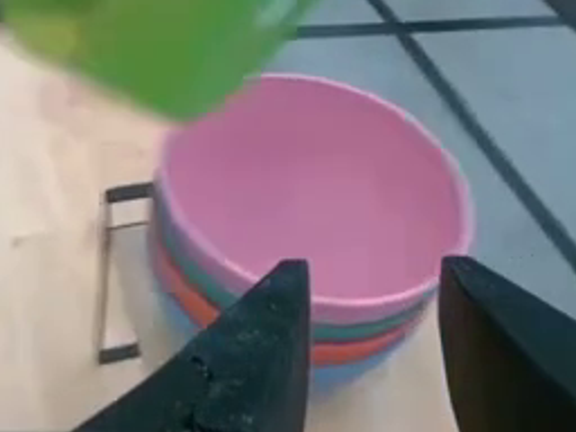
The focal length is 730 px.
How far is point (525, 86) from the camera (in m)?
2.509
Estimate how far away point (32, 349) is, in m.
0.536
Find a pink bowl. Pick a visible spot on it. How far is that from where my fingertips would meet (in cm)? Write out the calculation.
Where the fingertips would meet: pixel (370, 287), depth ≈ 10.9 cm
Pink bowl: pixel (304, 176), depth ≈ 39.9 cm
Forward = object depth − fingertip depth = 39.9 − 10.9 = 29.0 cm
Right of the fingertips ≈ -0.8 cm
Down from the fingertips ≈ -1.1 cm
Total distance = √(forward² + right² + down²) = √(29.0² + (-0.8)² + (-1.1)²) = 29.0 cm
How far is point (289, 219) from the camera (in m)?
0.392
